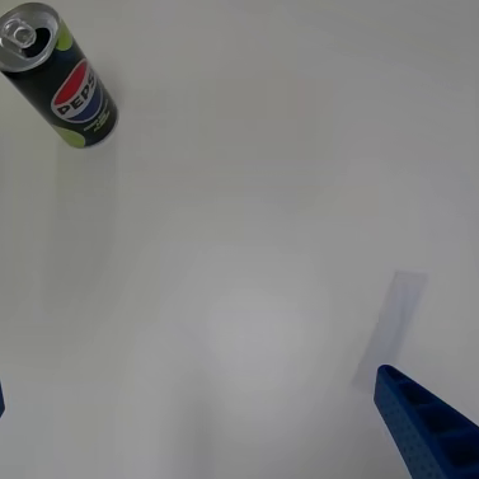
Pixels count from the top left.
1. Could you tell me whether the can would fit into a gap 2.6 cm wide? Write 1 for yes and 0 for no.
0
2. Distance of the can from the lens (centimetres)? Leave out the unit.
31.7
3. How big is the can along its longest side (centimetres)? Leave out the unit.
11.2
